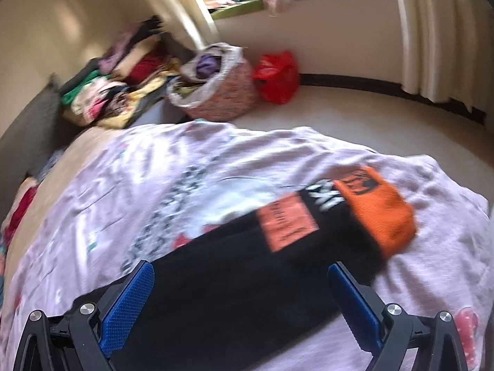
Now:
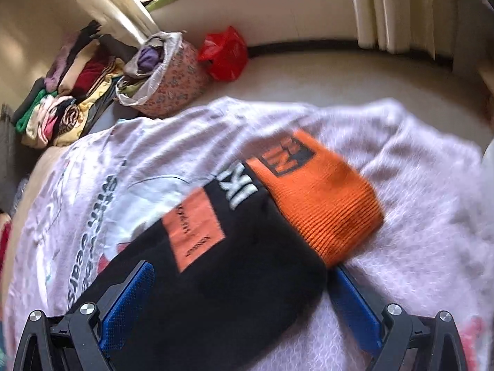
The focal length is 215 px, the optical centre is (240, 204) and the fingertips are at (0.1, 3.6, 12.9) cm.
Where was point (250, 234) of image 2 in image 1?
[334, 230]
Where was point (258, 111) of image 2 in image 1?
[334, 144]
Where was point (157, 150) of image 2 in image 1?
[250, 155]
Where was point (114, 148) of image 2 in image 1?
[192, 143]
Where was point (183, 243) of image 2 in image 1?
[277, 230]
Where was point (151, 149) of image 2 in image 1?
[243, 153]
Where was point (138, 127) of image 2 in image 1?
[223, 131]
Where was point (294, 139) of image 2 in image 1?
[364, 171]
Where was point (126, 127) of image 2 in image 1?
[207, 128]
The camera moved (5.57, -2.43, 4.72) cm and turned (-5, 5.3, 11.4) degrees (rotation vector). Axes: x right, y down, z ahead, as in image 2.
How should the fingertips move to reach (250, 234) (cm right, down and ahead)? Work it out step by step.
Match in image 1: (334, 230)
Lens distortion: too large to triangulate
Estimated depth ≈ 11.4 cm
Right of the camera = (x - centre x) × depth / focal length = (250 - 240) × 11.4 / 215 = 0.5 cm
Down from the camera = (y - centre y) × depth / focal length = (234 - 204) × 11.4 / 215 = 1.6 cm
From the fingertips = (right, down, depth) - fingertips = (0.5, 1.6, 11.4) - (0.1, 3.6, 12.9) = (0.4, -2.0, -1.5) cm
Between the fingers? no
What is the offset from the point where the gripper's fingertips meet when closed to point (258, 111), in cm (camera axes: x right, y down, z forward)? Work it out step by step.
Match in image 1: (334, 144)
Lens distortion: too large to triangulate
Estimated depth ≈ 17.5 cm
Right of the camera ≈ 1.6 cm
Down from the camera ≈ -8.1 cm
From the fingertips = (right, down, depth) - fingertips = (1.6, -8.1, 17.5) - (0.1, 3.6, 12.9) = (1.5, -11.7, 4.6) cm
Between the fingers? no
